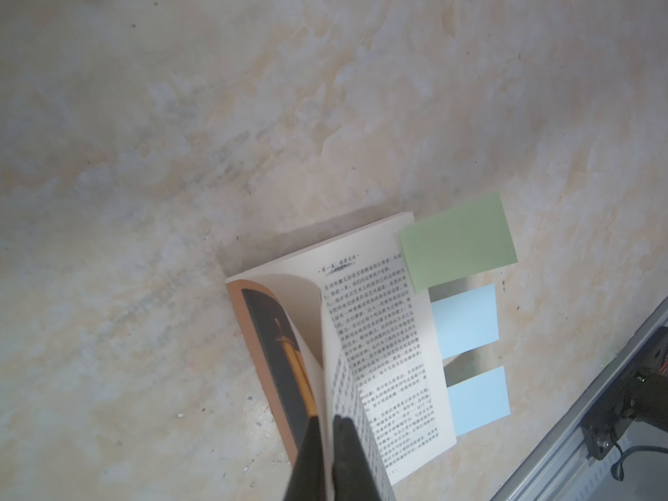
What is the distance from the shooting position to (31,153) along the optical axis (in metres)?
0.13

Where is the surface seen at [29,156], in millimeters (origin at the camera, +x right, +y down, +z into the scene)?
(-157, -45, 133)

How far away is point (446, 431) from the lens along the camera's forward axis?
252mm

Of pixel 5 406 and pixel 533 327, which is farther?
pixel 533 327

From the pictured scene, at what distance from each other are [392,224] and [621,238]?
34.4cm

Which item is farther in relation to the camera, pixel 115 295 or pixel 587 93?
pixel 587 93

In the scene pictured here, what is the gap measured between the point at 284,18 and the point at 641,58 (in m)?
0.41

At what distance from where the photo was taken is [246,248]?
0.599 feet

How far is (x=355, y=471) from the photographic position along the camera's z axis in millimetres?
65

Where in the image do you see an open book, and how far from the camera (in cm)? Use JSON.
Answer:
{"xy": [384, 347], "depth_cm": 22.9}

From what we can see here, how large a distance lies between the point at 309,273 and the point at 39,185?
0.15m

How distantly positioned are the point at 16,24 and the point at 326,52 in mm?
164

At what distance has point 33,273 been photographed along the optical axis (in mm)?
138

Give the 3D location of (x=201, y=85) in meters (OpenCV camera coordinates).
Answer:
(-0.079, -0.092, 0.162)

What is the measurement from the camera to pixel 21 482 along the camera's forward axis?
0.475 feet

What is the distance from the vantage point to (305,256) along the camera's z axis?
0.619 feet

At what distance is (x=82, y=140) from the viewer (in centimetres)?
14.1

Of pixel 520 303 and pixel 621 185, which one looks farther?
pixel 621 185
